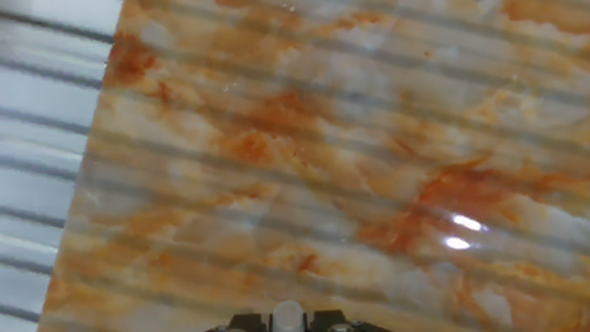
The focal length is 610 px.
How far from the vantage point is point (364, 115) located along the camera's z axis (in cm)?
51.8

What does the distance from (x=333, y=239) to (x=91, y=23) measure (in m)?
0.274

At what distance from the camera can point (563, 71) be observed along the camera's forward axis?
1.713 feet

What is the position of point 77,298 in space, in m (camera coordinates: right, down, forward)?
(-0.181, 0.110, 0.511)

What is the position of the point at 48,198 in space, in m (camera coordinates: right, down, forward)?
(-0.207, 0.027, 0.513)

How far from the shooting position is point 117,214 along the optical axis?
51.3 cm

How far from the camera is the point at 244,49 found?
518 millimetres

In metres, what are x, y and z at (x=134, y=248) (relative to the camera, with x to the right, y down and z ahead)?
(-0.134, 0.069, 0.513)

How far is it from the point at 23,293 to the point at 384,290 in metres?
0.302

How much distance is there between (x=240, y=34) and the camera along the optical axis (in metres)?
0.518

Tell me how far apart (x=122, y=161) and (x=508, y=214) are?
32.8cm

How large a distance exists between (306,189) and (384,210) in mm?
69

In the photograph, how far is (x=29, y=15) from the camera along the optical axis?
0.517 m

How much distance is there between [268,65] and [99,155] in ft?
0.528

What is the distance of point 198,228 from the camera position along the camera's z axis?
514 mm

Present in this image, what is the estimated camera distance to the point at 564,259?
0.518 meters

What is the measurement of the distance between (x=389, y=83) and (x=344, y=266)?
0.523ft

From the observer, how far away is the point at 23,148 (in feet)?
1.686
